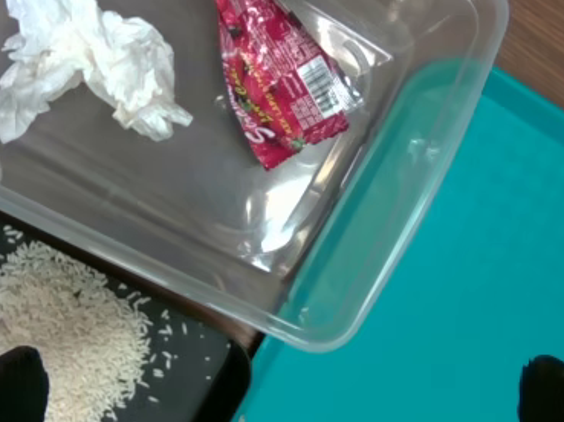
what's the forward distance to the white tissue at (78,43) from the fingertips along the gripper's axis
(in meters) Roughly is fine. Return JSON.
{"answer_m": 0.18}
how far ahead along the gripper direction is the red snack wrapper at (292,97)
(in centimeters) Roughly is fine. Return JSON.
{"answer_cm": 21}
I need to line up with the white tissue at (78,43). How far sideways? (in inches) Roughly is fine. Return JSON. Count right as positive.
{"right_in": -4}
